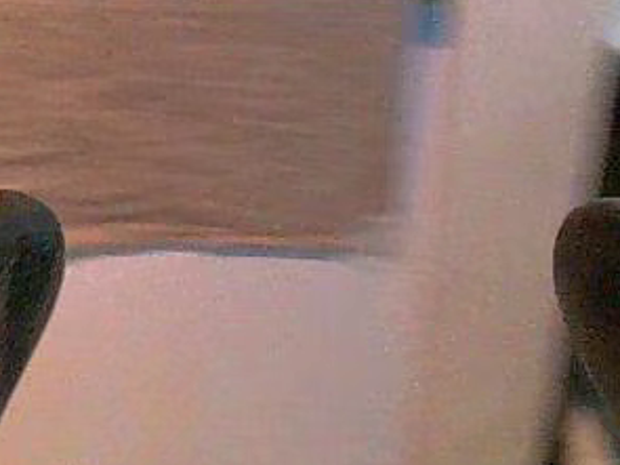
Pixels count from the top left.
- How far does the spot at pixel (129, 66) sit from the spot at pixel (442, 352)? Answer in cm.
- Approximately 30.5 cm.
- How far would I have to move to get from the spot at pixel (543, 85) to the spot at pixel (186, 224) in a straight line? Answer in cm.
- Approximately 24.3 cm.
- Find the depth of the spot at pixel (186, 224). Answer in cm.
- Approximately 56.9 cm.
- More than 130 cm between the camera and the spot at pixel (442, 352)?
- No.
